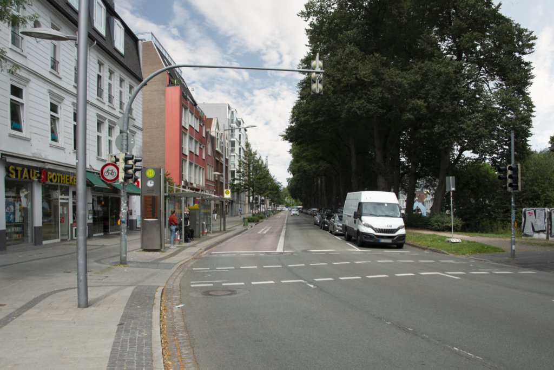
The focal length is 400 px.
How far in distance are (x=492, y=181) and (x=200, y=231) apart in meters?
24.8

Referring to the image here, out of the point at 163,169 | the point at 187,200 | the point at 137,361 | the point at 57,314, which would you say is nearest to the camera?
the point at 137,361

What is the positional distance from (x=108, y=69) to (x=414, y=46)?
895 inches

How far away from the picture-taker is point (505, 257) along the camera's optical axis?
47.8ft

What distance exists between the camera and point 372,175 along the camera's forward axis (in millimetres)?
45969

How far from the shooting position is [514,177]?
14.7 metres

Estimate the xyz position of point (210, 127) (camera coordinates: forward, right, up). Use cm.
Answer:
(6294, -1049, 907)

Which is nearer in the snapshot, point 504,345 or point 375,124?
point 504,345

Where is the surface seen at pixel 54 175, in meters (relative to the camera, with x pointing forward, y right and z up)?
(17.70, -9.91, 0.41)

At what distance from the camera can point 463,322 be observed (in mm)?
5875

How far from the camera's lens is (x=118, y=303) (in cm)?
684

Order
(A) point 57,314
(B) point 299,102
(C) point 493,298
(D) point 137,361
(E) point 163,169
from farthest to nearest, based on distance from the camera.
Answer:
(B) point 299,102
(E) point 163,169
(C) point 493,298
(A) point 57,314
(D) point 137,361

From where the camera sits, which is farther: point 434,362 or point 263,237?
point 263,237

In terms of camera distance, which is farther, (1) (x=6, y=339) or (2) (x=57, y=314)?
(2) (x=57, y=314)

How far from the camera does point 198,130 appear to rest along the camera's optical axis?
156 ft

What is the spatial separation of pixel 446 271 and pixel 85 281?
916cm

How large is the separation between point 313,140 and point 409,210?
10761 mm

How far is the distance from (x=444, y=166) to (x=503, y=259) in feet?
55.2

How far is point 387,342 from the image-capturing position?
4965mm

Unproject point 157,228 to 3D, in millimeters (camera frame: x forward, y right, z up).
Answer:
(15258, -4596, -1681)

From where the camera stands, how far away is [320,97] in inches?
1201

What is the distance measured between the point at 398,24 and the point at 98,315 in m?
29.5

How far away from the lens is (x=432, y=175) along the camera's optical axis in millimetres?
39625
